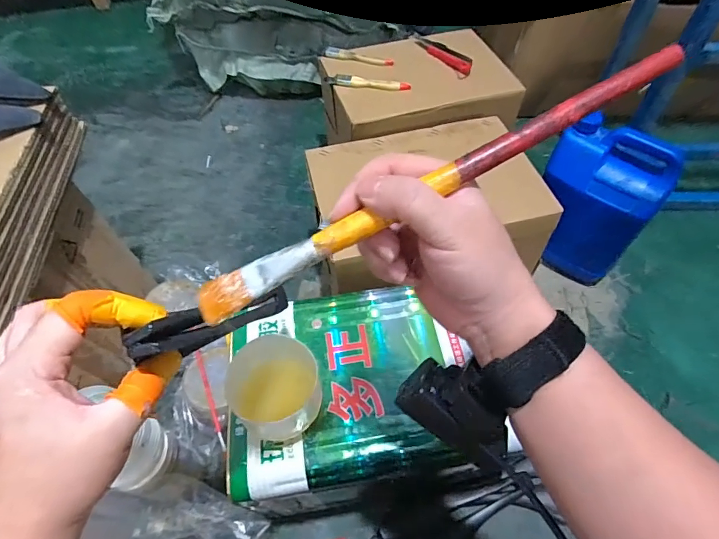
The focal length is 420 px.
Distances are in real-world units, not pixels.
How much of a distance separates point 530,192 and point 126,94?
118.7cm

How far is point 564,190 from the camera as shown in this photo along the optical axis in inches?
28.33

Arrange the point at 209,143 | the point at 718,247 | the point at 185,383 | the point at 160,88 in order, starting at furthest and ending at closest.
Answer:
the point at 160,88 > the point at 209,143 > the point at 718,247 > the point at 185,383

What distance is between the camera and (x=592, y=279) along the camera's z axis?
0.78m

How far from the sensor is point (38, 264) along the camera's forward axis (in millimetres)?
498

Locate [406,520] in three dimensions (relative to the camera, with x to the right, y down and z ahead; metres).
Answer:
(0.068, 0.357, 0.592)

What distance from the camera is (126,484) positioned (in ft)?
1.70

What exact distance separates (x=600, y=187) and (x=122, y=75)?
136.5 centimetres

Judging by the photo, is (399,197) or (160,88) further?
(160,88)

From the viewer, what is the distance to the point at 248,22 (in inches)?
44.03

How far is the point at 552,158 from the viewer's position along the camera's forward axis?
2.301ft

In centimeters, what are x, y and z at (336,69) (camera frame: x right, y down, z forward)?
(-4.4, -39.0, 81.5)

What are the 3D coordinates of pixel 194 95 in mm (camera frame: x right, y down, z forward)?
(-477, -504, 1228)

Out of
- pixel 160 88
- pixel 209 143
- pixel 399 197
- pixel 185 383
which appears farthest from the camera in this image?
pixel 160 88

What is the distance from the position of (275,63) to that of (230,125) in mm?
203

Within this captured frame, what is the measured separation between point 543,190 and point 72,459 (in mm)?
634

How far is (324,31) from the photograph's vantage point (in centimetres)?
107.5

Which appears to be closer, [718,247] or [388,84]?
[388,84]

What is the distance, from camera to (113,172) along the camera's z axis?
111.8 centimetres

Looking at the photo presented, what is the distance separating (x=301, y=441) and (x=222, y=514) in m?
0.21

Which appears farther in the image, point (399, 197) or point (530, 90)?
point (530, 90)

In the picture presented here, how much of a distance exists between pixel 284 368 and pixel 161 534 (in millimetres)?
300

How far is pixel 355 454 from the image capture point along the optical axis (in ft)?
1.48
